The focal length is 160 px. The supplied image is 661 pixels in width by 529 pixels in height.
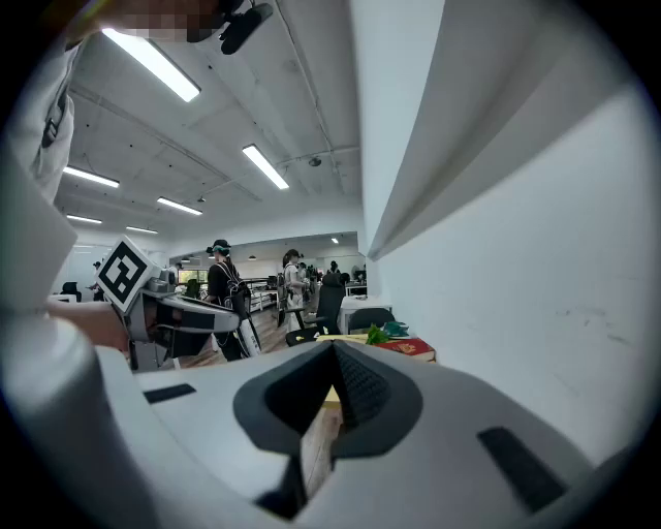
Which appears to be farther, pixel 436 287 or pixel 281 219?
pixel 281 219

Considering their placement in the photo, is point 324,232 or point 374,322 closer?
point 374,322

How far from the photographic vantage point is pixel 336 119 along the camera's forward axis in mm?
1653

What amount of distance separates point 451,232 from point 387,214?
0.474m

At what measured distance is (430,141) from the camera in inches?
12.01

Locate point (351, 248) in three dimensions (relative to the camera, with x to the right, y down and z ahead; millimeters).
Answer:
(585, -519, 4904)

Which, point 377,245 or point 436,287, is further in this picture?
point 377,245

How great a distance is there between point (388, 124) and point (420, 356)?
36.99 inches

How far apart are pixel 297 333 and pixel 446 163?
6.581 ft

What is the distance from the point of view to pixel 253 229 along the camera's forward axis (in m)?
4.156

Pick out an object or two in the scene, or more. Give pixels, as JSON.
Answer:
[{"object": "grey ceiling", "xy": [311, 94]}]

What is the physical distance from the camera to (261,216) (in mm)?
4146

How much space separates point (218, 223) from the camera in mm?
4198

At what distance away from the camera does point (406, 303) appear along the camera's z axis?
3.497 feet

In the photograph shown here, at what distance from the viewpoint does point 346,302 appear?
2.039m

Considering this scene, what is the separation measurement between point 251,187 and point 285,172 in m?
1.243

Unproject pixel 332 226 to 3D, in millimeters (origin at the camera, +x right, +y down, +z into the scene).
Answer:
(-31, -969, 3899)

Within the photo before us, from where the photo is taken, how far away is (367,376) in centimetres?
6.3
